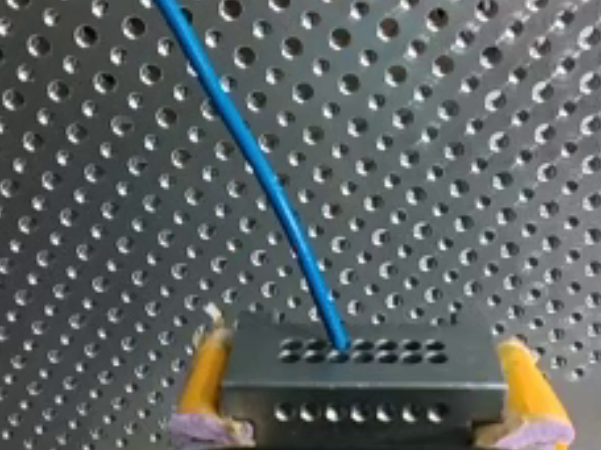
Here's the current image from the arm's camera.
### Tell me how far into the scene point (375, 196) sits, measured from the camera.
14.4 inches

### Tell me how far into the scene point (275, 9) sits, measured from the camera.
12.6 inches

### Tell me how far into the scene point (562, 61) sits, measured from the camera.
13.0 inches

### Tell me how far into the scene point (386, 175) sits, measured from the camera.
14.2 inches

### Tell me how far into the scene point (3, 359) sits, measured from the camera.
16.9 inches

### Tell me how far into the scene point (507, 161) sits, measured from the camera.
13.9 inches

